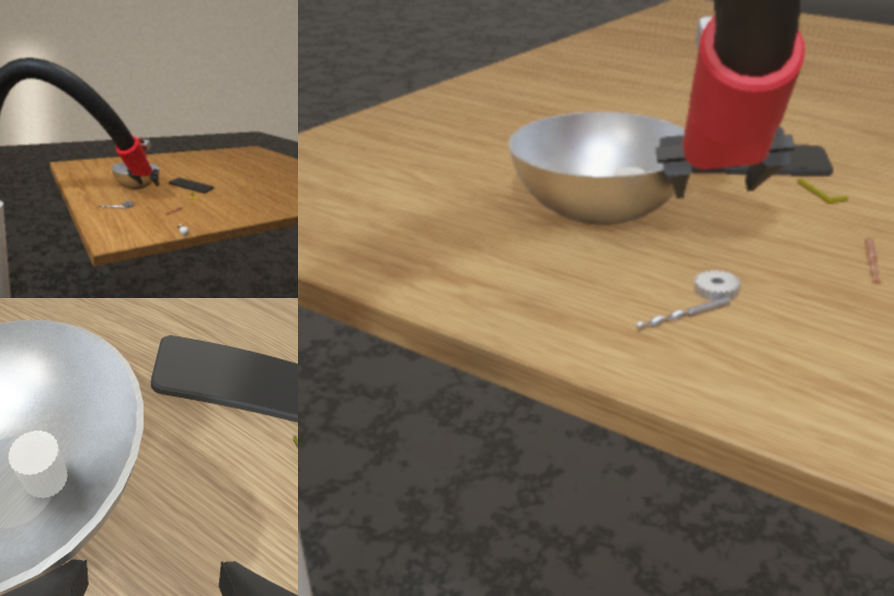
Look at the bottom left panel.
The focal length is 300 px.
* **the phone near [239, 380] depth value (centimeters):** 24
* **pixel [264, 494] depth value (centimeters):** 19
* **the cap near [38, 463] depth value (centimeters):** 15
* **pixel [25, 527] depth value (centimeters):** 16
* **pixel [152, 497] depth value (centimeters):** 18
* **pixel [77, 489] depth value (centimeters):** 17
